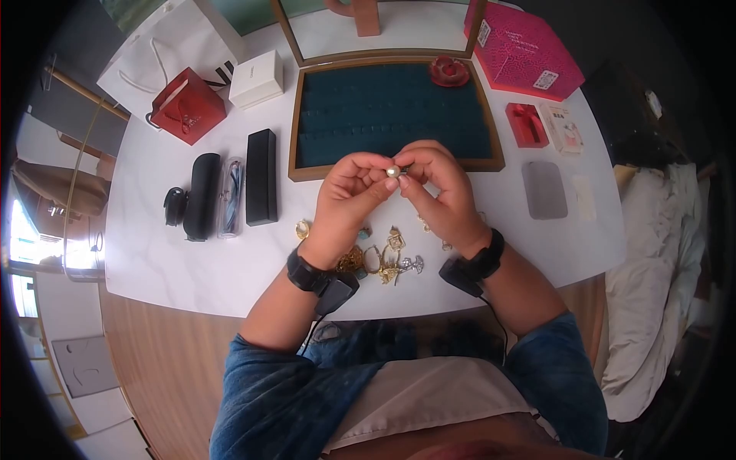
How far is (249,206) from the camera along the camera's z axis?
0.357 meters

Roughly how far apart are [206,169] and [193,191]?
0.050 metres

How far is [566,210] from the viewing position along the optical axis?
299 millimetres

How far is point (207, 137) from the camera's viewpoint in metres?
0.432

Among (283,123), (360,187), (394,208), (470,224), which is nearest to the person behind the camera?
(470,224)

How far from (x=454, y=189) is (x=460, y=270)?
124 mm

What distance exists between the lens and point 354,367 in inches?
11.13

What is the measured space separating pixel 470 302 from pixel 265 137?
0.456 meters

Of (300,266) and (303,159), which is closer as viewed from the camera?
(300,266)

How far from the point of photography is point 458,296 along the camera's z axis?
34.2 cm

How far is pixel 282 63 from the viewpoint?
16.32 inches

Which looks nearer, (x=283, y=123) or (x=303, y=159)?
(x=303, y=159)

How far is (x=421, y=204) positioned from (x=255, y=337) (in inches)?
11.47

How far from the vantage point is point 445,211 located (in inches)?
9.88

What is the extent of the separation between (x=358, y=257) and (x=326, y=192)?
0.403 ft

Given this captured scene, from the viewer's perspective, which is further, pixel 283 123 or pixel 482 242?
pixel 283 123

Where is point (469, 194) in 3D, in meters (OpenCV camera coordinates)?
(0.120, -0.041, 0.254)

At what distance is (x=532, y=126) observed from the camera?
328 mm

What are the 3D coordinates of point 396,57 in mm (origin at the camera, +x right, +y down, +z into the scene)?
(58, -336, 368)

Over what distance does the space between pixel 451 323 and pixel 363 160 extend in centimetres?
35.8

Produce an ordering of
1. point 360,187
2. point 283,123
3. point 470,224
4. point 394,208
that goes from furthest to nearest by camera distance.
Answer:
point 283,123, point 394,208, point 360,187, point 470,224

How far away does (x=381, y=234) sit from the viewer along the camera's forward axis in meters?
0.361

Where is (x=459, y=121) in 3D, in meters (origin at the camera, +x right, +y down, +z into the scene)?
(0.158, -0.184, 0.349)
